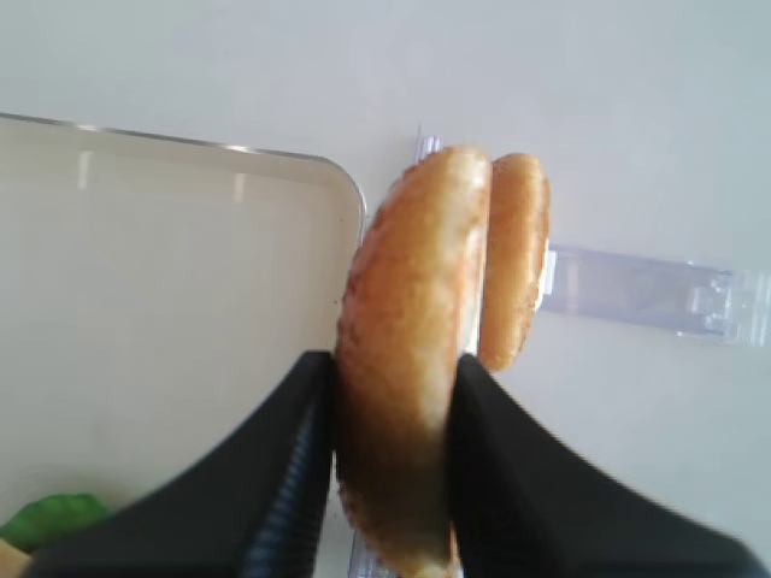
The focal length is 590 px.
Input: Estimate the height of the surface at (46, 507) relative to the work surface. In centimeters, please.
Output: Approximately 2 cm.
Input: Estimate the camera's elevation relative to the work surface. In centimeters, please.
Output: Approximately 30 cm.
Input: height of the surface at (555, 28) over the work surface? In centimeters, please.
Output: Approximately 0 cm.
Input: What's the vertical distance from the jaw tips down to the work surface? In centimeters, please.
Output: Approximately 18 cm.
